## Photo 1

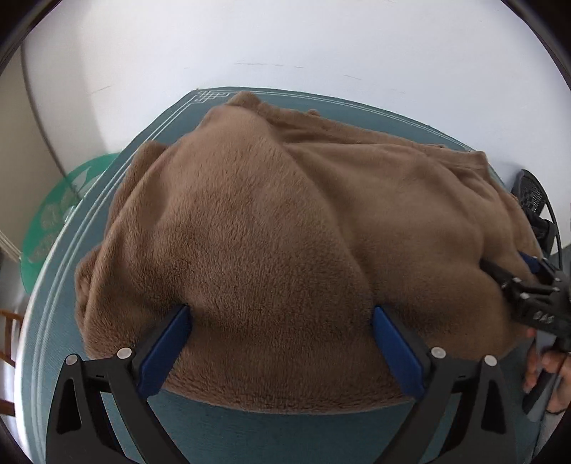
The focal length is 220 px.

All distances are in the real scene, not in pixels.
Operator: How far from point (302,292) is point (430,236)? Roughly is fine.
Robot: approx. 3 in
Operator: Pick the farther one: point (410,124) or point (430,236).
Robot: point (410,124)
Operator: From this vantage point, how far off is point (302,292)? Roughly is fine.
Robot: approx. 4 in
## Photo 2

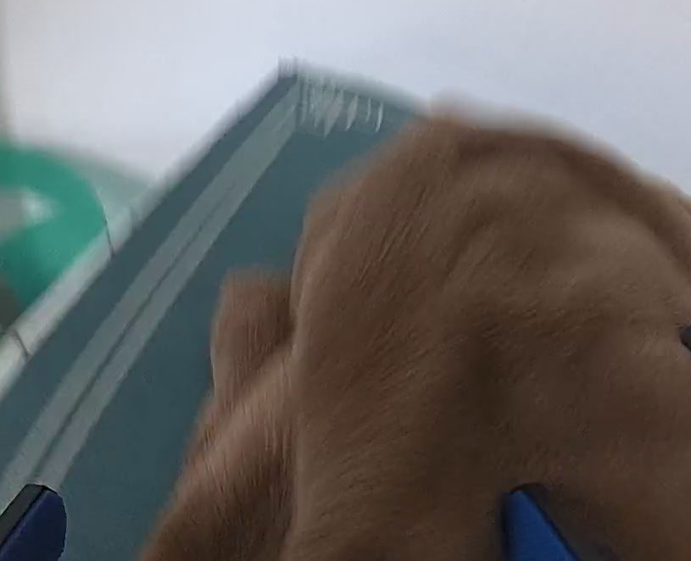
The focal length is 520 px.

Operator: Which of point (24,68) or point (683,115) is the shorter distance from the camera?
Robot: point (683,115)
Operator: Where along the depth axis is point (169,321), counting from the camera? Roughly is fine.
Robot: approx. 8 in
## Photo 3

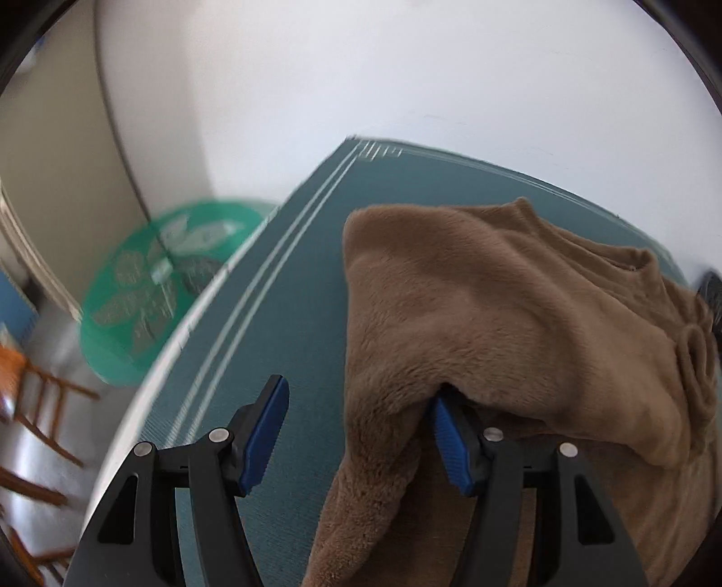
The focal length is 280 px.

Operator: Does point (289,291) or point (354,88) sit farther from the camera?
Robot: point (354,88)
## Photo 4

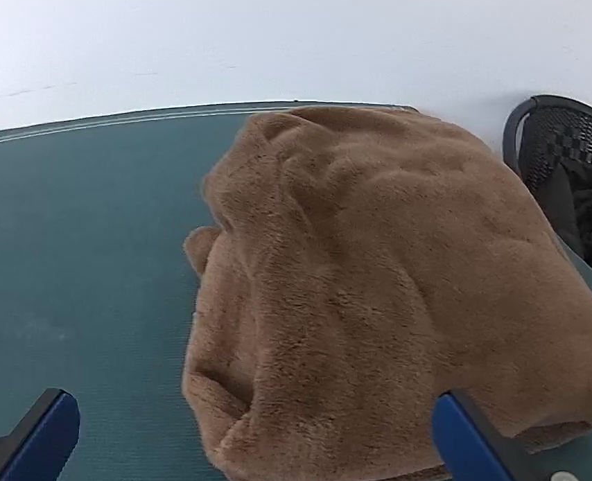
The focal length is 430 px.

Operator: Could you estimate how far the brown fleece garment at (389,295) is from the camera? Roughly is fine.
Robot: approx. 8 in
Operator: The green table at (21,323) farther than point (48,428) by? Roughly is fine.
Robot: approx. 7 in
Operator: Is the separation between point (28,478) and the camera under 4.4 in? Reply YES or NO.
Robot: YES
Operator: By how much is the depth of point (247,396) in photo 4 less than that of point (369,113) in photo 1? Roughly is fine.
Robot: 8 in
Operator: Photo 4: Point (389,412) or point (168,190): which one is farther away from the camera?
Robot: point (168,190)
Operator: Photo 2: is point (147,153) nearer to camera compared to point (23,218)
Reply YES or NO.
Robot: NO
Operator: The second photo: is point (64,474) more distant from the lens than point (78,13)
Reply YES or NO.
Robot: NO
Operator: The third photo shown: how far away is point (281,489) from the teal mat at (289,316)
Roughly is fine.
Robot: approx. 4 in
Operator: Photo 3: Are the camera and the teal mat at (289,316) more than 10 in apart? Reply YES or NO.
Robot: NO
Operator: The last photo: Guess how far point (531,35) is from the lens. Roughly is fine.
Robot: approx. 25 in
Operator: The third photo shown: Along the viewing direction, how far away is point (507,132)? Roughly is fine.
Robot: approx. 14 in
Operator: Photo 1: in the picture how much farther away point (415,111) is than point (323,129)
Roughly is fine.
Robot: approx. 8 in
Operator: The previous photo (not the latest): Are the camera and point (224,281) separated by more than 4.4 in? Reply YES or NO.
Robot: YES
